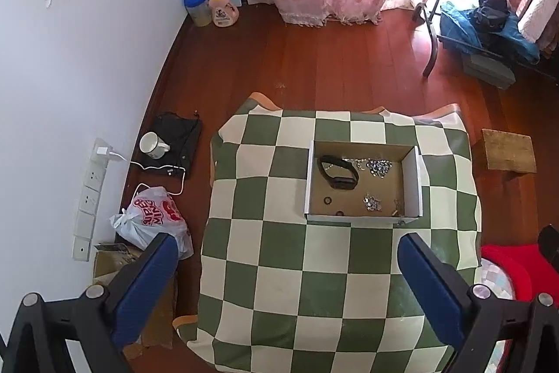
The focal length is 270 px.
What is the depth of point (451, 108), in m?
0.604
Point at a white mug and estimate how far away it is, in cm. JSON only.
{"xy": [152, 144], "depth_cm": 97.3}
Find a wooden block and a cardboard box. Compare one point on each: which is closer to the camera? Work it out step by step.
Wooden block: at (508, 152), depth ≈ 72.2 cm
Cardboard box: at (399, 191), depth ≈ 44.7 cm
Depths: 44.7 < 72.2
Closer: cardboard box
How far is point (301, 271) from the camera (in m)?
0.416
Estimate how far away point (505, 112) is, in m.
1.001
